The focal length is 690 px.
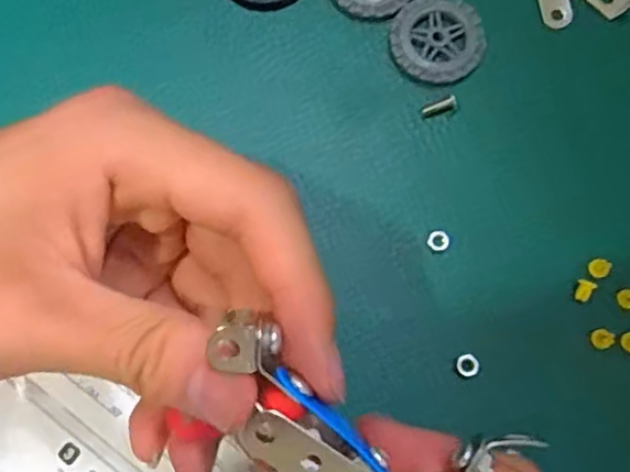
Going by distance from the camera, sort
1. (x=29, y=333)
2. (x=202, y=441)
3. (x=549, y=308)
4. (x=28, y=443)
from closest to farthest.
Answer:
(x=29, y=333) < (x=202, y=441) < (x=28, y=443) < (x=549, y=308)

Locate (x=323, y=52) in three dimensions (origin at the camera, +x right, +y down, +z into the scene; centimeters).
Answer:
(0.3, -6.8, 26.0)

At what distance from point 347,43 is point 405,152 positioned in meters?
0.047

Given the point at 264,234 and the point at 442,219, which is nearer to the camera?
the point at 264,234

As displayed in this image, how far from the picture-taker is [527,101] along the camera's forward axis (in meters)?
0.258

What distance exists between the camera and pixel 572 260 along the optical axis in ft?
0.809

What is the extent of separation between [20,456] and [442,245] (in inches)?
6.20

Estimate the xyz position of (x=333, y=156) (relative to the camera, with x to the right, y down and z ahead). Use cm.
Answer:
(0.6, -2.8, 25.1)

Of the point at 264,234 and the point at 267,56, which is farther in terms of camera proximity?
the point at 267,56

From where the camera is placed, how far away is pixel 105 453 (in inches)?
8.72

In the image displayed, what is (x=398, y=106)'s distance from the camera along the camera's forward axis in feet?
0.834

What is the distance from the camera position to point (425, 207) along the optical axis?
0.814 feet

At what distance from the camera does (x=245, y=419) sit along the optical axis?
145 millimetres

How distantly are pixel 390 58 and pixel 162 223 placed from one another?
0.124 m

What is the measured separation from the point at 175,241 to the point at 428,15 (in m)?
0.136

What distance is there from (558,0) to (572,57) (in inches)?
0.91

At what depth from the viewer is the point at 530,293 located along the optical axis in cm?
24.3

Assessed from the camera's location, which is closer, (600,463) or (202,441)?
(202,441)

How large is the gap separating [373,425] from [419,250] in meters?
0.096

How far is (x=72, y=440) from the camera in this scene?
22.2 cm

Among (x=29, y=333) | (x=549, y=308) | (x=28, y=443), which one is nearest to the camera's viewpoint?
(x=29, y=333)

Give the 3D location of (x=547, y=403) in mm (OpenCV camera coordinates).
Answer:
(76, 55, 237)

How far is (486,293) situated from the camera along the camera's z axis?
0.794ft
